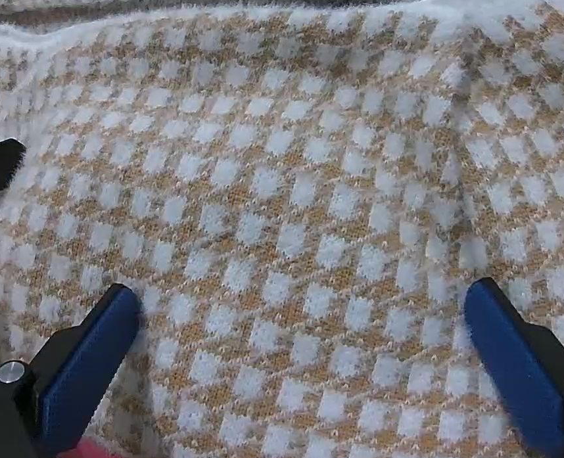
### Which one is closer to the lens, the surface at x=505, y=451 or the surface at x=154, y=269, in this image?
The surface at x=505, y=451.

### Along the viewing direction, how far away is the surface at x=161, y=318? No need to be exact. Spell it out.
One hundred ten millimetres.

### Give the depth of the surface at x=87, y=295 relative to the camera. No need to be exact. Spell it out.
One hundred fifteen millimetres.

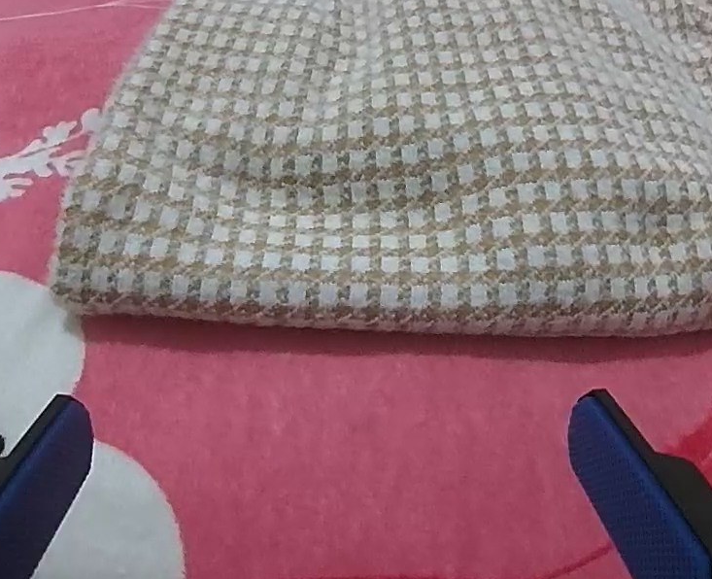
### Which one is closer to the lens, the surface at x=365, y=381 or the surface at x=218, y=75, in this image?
The surface at x=365, y=381.

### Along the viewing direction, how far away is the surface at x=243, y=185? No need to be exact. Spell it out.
Two hundred sixty-three millimetres.

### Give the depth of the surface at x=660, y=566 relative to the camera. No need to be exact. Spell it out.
Seventy-four millimetres.

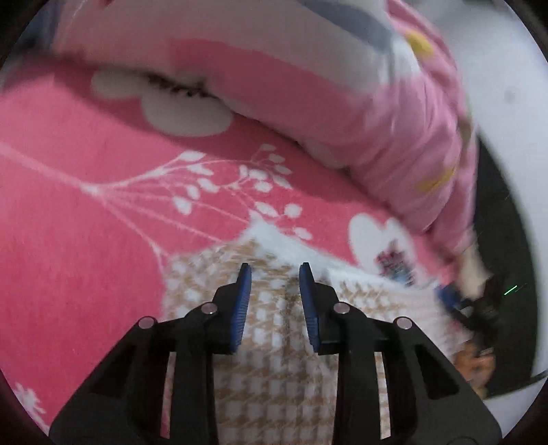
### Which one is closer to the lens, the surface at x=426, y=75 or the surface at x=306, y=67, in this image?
The surface at x=306, y=67.

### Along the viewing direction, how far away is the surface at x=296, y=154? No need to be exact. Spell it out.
Two hundred fifty-three millimetres.

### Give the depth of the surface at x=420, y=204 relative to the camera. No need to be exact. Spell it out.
Three hundred one millimetres.

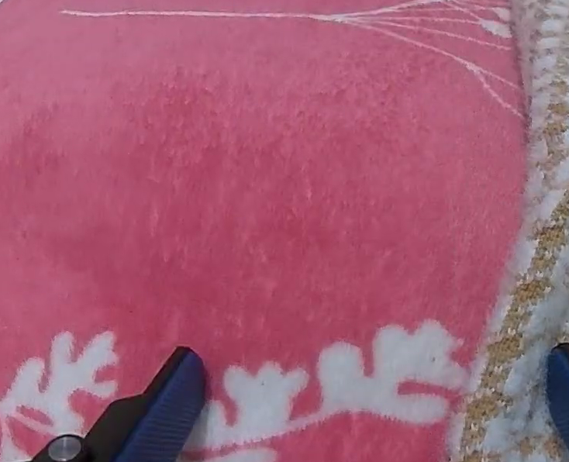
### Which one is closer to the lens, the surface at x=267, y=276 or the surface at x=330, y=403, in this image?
The surface at x=330, y=403.

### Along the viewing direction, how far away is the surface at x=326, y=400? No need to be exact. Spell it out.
One hundred seventeen millimetres.

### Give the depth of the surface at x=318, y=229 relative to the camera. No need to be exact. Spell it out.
One hundred forty-four millimetres.

